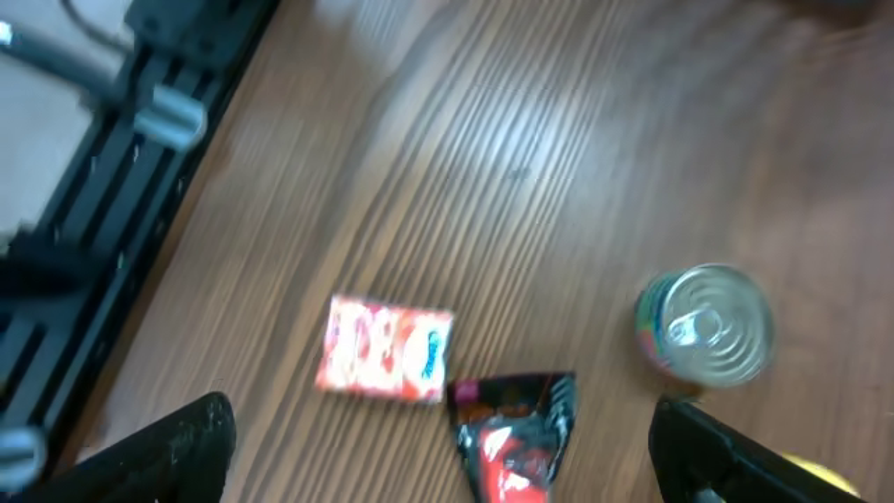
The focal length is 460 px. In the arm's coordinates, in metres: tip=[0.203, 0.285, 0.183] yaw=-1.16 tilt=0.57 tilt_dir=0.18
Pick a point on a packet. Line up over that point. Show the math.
Packet: at (386, 340)
Spot straight below the gripper: (400, 347)
Gap right in the image: about -0.009 m
Gap up in the image: about 0.004 m
Image right, in the arm's axes = (cos(yaw), sin(yaw)) = (cos(-1.16), sin(-1.16)) = (0.399, -0.917)
Image up, in the arm's axes = (-sin(yaw), cos(yaw)) = (0.917, 0.399)
Move = gap right * image right + gap up * image up = -0.009 * (0.399, -0.917) + 0.004 * (0.917, 0.399) = (0.000, 0.010) m
Goal = tip + move = (0.203, 0.285) + (0.000, 0.010) = (0.203, 0.295) m
Length of the move = sqrt(0.000^2 + 0.010^2) = 0.010 m
Lined up before the move (within 0.02 m)? 0.010 < 0.02, so yes
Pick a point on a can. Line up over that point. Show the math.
Can: at (703, 315)
Spot straight below the gripper: (400, 347)
Gap right in the image: about 0.186 m
Gap up in the image: about 0.019 m
Image right, in the arm's axes = (cos(yaw), sin(yaw)) = (cos(-1.16), sin(-1.16)) = (0.399, -0.917)
Image up, in the arm's axes = (-sin(yaw), cos(yaw)) = (0.917, 0.399)
Move = gap right * image right + gap up * image up = 0.186 * (0.399, -0.917) + 0.019 * (0.917, 0.399) = (0.092, -0.163) m
Goal = tip + move = (0.203, 0.285) + (0.092, -0.163) = (0.295, 0.122) m
Length of the move = sqrt(0.092^2 + (-0.163)^2) = 0.187 m
Lined up before the move (within 0.02 m)? 0.187 >= 0.02, so no
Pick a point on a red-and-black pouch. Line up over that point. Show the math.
Red-and-black pouch: at (513, 410)
Spot straight below the gripper: (400, 347)
Gap right in the image: about 0.069 m
Gap up in the image: about -0.039 m
Image right, in the arm's axes = (cos(yaw), sin(yaw)) = (cos(-1.16), sin(-1.16)) = (0.399, -0.917)
Image up, in the arm's axes = (-sin(yaw), cos(yaw)) = (0.917, 0.399)
Move = gap right * image right + gap up * image up = 0.069 * (0.399, -0.917) + (-0.039) * (0.917, 0.399) = (-0.008, -0.079) m
Goal = tip + move = (0.203, 0.285) + (-0.008, -0.079) = (0.195, 0.206) m
Length of the move = sqrt((-0.008)^2 + (-0.079)^2) = 0.079 m
Lined up before the move (within 0.02 m)? 0.079 >= 0.02, so no
